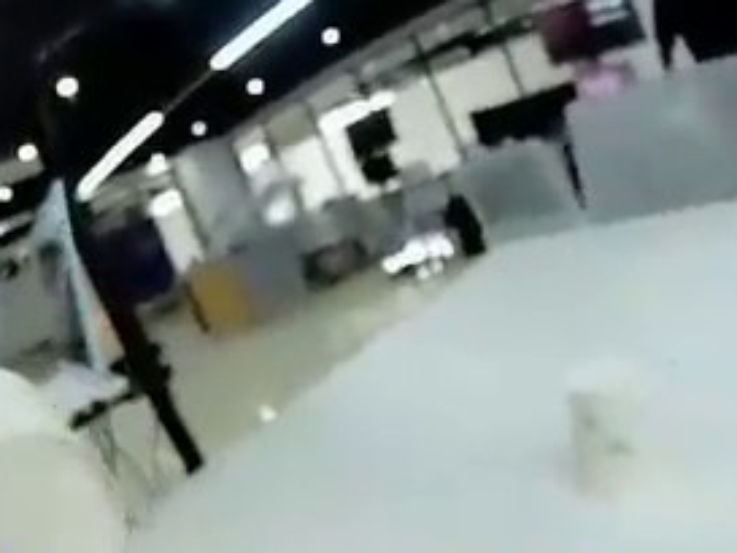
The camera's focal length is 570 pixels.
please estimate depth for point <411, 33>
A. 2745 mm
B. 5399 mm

B.

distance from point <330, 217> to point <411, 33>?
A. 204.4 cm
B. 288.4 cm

A.

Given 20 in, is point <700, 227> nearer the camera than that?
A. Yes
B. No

B.

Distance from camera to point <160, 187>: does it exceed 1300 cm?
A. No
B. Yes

A.

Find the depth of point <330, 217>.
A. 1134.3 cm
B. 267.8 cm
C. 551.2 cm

C.

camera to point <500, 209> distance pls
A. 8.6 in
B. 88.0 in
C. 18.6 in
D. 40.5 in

B.

